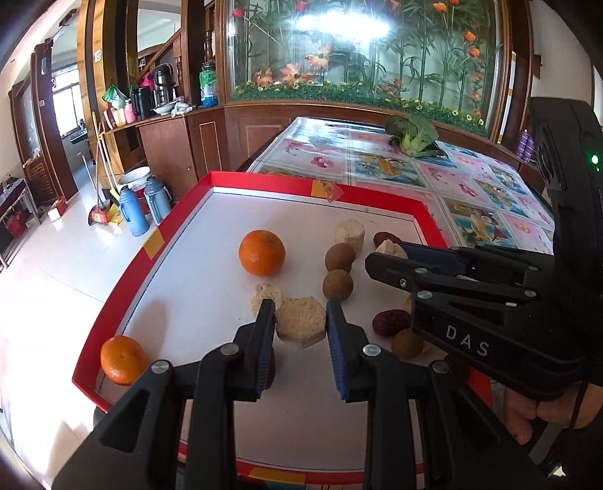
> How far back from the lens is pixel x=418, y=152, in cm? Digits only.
42.8
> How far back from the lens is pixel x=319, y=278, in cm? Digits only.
18.1
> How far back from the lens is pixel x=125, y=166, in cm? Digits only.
140.0
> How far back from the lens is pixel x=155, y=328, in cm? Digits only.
13.5
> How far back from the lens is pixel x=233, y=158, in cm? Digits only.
138.9
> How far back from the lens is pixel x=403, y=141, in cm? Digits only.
42.7
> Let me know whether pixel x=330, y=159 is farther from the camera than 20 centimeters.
Yes.
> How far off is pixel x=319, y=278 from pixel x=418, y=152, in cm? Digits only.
42.0
